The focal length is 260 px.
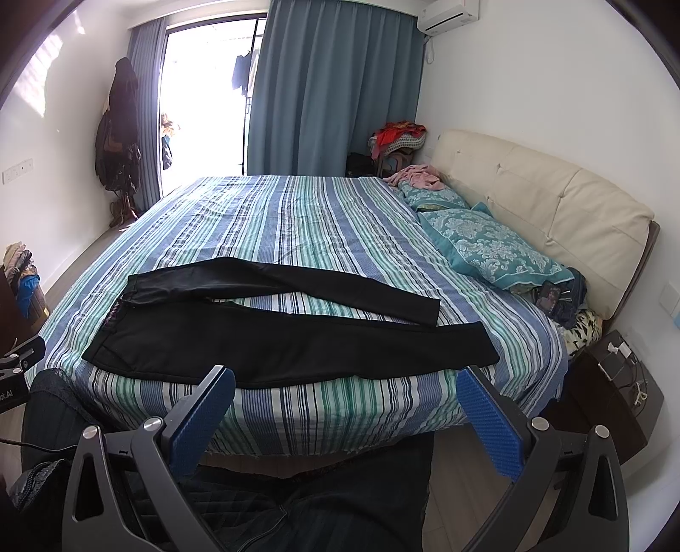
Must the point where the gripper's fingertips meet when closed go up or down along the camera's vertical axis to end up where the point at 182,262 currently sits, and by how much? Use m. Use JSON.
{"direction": "up", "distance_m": 0.124}

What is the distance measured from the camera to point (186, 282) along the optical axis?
24.00 inches

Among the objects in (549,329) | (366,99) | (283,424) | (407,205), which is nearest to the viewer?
(283,424)

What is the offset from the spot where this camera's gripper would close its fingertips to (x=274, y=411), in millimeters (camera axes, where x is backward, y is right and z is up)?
(-279, -117, -174)

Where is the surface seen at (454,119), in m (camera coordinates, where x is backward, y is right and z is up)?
(-1.701, 0.961, 1.456)

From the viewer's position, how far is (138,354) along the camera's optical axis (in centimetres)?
39.7

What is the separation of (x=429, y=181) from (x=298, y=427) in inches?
65.04

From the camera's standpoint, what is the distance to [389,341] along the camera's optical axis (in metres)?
0.541

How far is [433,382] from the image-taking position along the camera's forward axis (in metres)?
0.478

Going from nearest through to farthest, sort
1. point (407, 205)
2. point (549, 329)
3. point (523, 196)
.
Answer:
point (549, 329), point (523, 196), point (407, 205)

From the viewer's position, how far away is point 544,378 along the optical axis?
563 mm

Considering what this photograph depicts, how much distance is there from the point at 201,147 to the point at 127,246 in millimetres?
3030

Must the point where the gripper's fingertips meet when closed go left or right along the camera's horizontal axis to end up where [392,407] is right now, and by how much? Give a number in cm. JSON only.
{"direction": "right", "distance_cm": 9.6}

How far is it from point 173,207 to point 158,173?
1.986 meters

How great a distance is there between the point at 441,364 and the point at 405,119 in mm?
2977

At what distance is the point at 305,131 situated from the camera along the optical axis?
2.347 meters

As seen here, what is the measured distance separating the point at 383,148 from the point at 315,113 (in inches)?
31.41

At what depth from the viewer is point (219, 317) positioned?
52.9cm

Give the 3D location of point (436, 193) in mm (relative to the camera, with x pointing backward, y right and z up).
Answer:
(-1457, 588, 603)

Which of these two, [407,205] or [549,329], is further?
[407,205]

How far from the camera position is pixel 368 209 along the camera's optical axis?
1314 mm

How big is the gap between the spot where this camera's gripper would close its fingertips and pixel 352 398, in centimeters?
35.2

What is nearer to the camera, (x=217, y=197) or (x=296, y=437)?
(x=296, y=437)

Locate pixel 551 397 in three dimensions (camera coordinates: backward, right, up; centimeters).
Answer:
(-60.3, 70.7, -35.9)

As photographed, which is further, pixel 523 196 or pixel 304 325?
pixel 523 196

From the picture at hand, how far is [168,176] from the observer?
2764 mm

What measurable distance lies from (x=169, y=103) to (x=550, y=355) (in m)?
4.202
